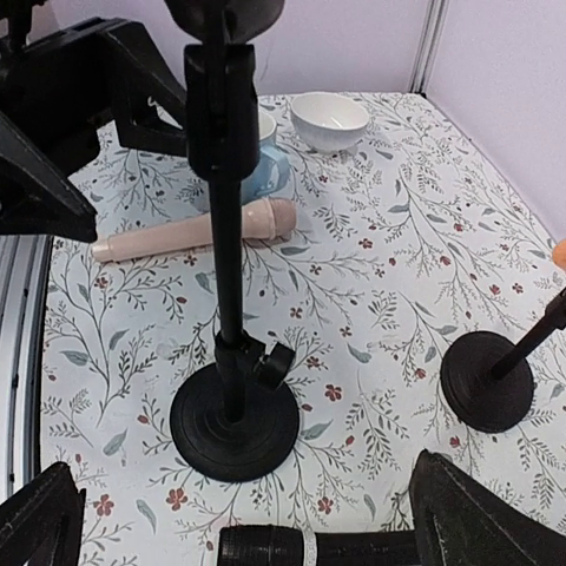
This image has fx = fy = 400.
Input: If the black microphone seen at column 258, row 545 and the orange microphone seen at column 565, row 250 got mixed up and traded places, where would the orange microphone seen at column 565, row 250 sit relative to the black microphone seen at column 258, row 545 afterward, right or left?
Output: Left
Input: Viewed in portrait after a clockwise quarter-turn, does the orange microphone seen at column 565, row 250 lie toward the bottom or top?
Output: Bottom
